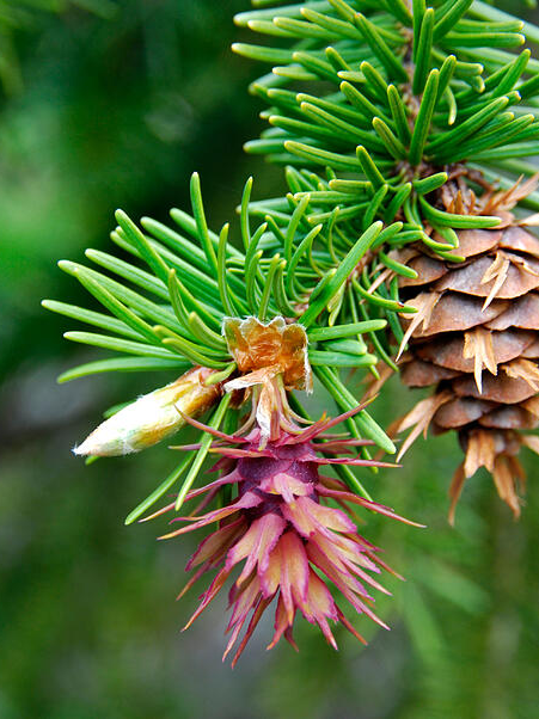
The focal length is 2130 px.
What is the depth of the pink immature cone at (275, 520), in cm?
32.8
